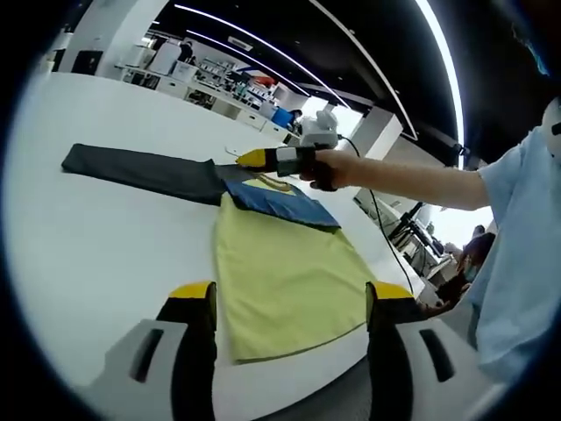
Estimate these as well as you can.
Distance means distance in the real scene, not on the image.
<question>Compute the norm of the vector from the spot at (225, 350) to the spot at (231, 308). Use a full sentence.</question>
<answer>Between the spot at (225, 350) and the spot at (231, 308), the distance is 0.048 m.</answer>
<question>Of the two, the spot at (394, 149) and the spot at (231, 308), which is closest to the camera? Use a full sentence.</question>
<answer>The spot at (394, 149) and the spot at (231, 308) differ in depth, and the closer of them is the spot at (231, 308).</answer>
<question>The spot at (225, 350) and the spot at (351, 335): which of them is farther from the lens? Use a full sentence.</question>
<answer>Given the spot at (225, 350) and the spot at (351, 335), the farther one from the lens is the spot at (351, 335).</answer>
